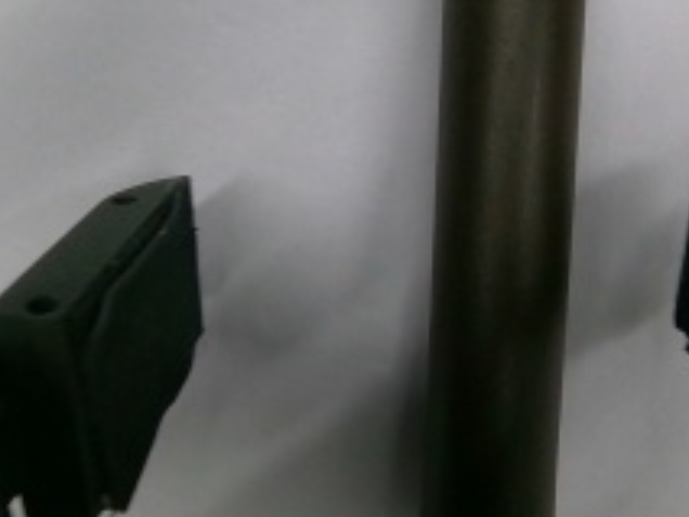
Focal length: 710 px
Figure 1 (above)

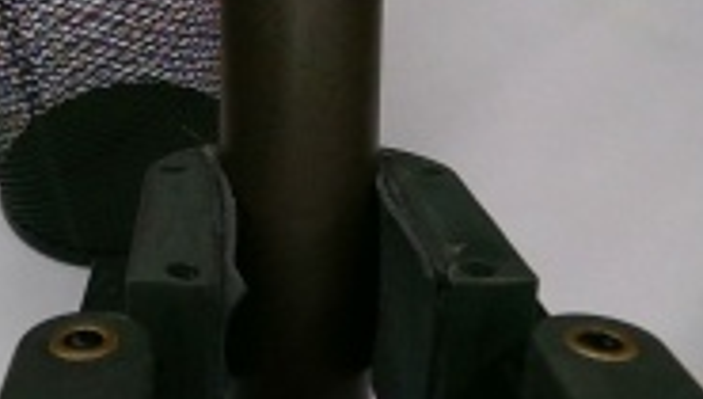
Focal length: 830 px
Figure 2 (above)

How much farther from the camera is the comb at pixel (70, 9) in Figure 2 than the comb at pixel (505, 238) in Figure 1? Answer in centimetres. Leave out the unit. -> 8.1
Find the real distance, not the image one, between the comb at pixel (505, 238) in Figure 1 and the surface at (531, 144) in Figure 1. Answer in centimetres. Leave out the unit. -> 1.3
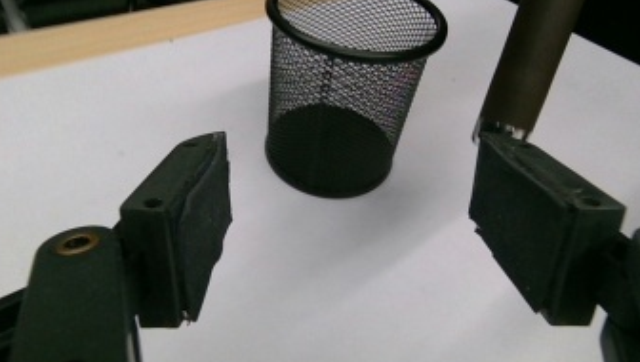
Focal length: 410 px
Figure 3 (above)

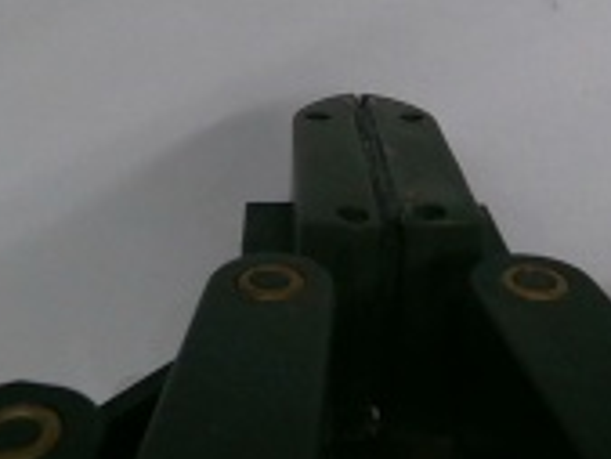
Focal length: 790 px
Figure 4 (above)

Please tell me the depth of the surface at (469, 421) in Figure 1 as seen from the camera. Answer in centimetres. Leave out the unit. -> 9.6
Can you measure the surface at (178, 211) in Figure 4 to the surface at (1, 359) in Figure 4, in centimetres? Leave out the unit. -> 3.2
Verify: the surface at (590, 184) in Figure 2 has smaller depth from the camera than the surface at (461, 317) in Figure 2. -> No.
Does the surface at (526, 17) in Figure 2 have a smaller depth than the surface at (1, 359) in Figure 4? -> No.
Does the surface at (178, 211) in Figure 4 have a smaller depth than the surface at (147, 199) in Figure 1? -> No.
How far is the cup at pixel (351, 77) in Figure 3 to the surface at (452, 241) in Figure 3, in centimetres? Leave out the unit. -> 11.4
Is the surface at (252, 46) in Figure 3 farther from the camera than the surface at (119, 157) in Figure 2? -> Yes.
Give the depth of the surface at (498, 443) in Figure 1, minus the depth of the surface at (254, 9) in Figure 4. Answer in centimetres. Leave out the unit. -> -2.3
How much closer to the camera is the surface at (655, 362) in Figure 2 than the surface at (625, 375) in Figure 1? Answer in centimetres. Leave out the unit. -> 3.8
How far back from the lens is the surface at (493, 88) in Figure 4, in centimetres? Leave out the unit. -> 11.8
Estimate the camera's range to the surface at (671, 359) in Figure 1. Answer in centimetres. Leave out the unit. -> 11.1
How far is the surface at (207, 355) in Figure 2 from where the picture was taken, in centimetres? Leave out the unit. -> 7.5
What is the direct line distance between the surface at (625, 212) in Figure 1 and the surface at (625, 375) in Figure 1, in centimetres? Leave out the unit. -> 2.7
